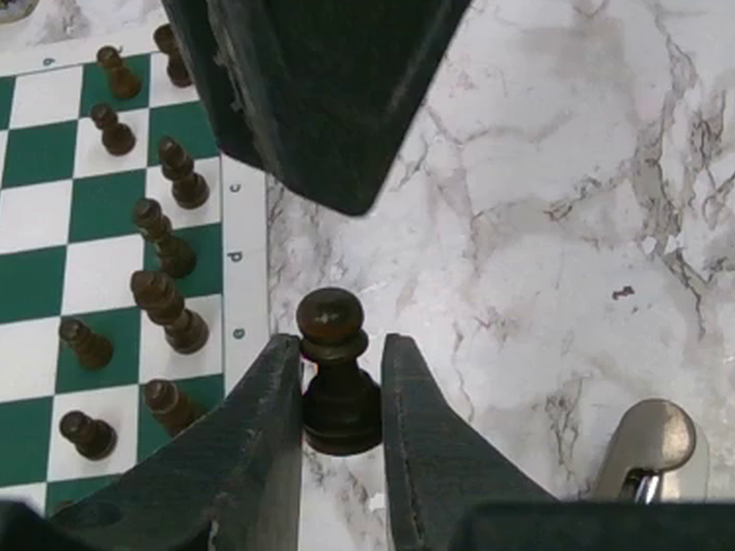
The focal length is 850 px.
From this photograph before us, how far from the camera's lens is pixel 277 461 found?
3.97 inches

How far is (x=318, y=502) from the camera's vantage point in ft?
1.08

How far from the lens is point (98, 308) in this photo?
0.38 metres

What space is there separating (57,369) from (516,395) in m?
0.20

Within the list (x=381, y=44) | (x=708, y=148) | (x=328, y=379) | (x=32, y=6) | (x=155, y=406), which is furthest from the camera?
(x=32, y=6)

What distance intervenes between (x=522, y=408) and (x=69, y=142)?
0.26m

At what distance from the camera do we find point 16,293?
38.9 centimetres

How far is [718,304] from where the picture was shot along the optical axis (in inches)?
13.57

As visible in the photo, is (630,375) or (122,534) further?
(630,375)

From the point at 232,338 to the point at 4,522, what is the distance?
33.1cm

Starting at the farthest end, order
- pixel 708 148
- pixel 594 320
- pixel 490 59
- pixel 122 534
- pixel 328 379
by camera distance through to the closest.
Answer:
pixel 490 59, pixel 708 148, pixel 594 320, pixel 328 379, pixel 122 534

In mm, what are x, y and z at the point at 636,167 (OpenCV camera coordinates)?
(121, -49, 379)

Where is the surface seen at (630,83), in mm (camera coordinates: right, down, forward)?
(126, -92, 401)

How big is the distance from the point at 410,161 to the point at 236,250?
9.0 cm

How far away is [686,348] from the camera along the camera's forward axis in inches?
13.33

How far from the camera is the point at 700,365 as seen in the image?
0.33 meters

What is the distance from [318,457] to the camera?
1.107ft

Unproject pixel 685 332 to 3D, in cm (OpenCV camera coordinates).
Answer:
(12.9, 2.3, 34.1)

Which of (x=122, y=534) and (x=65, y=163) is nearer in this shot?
(x=122, y=534)

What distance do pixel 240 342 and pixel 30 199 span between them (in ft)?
0.45

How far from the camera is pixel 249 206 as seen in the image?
0.39 m

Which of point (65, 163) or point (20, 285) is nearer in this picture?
point (20, 285)
